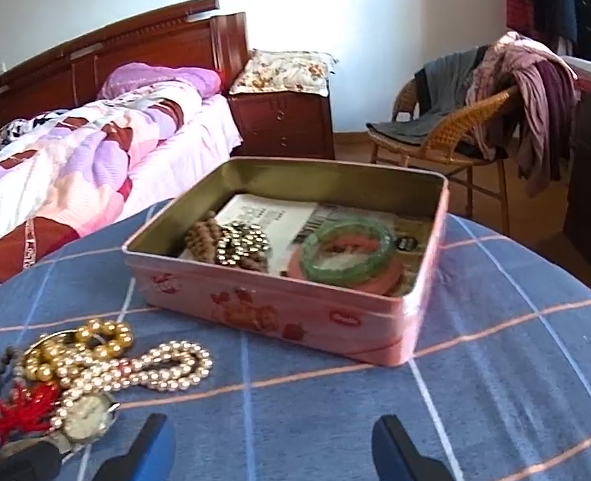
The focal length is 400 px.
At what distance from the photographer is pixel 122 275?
30.9 cm

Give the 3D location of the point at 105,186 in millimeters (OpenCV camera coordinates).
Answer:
(-424, -139, 820)

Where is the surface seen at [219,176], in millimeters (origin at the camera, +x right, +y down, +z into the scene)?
(-68, -60, 354)

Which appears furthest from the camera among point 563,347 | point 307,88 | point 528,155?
point 307,88

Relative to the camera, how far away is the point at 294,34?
2159 mm

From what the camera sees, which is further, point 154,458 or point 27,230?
point 27,230

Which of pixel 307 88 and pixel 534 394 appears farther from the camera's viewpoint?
pixel 307 88

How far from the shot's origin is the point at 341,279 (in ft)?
0.786

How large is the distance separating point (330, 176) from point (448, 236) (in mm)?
107

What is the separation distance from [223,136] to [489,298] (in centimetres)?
177.7

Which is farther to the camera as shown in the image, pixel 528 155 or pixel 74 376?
pixel 528 155

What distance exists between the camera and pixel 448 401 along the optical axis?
6.93 inches

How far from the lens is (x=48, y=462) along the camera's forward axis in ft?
0.434

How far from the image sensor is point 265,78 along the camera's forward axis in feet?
6.487

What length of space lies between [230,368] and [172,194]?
1.114m

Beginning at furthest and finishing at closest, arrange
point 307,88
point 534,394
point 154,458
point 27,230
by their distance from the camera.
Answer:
point 307,88 → point 27,230 → point 534,394 → point 154,458

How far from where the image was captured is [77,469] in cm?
15.6

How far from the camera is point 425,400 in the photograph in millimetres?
180

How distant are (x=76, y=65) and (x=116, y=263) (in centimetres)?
244.4

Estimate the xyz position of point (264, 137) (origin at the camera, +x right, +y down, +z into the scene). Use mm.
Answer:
(-164, -574, 2118)

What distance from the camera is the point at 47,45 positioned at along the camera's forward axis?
212.6 cm

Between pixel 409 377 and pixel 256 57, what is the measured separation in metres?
2.169

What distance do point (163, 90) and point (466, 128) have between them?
128.0cm
